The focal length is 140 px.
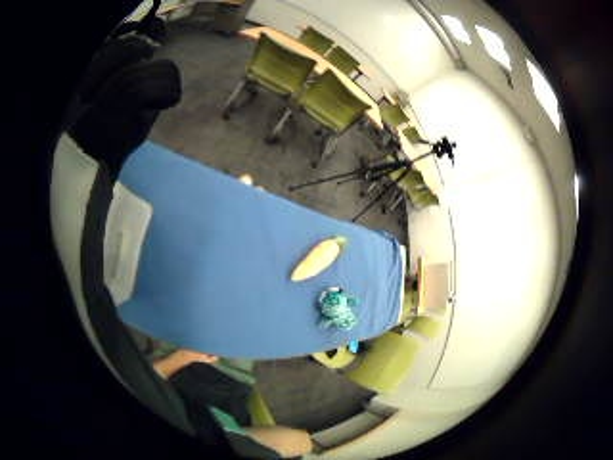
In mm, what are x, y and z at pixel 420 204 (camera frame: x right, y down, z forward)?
(1701, -268, 1903)

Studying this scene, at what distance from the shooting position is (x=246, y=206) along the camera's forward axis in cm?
34.1

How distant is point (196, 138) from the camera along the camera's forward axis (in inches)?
33.88

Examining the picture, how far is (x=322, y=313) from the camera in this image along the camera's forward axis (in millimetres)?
395

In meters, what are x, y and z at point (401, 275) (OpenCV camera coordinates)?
(0.518, 0.309, 0.717)

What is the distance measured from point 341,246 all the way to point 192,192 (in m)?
0.469

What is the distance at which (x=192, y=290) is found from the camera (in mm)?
230

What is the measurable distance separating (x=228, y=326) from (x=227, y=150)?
4.032 ft

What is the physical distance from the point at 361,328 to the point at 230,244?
1.893 ft

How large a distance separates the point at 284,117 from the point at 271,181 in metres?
0.584

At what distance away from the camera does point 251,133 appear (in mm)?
1158

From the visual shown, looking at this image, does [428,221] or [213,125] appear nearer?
[213,125]

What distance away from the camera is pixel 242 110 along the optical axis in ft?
3.725

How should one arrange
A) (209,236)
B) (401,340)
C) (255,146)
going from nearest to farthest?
1. (209,236)
2. (401,340)
3. (255,146)

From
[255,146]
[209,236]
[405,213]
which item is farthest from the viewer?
[405,213]

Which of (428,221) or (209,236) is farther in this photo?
(428,221)

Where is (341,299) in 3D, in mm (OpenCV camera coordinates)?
(91, 233, 390)

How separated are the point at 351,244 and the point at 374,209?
1642 millimetres

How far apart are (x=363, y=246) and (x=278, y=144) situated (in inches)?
49.10

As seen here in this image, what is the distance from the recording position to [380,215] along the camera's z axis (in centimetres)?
203.7

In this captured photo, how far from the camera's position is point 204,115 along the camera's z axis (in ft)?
2.966

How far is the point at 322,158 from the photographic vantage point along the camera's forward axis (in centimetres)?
149.7
